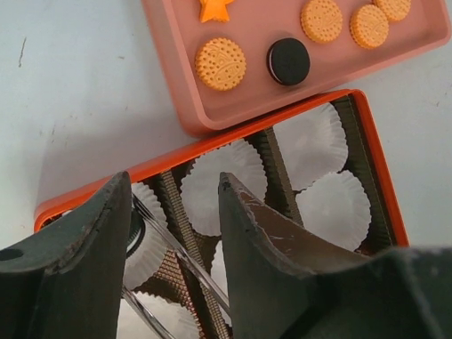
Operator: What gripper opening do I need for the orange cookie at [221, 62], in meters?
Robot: 0.047 m
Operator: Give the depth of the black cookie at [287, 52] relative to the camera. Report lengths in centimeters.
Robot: 37.3 cm
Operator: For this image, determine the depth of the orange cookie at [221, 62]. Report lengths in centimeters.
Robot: 34.8 cm
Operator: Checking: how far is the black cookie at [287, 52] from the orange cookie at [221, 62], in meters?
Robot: 0.074 m
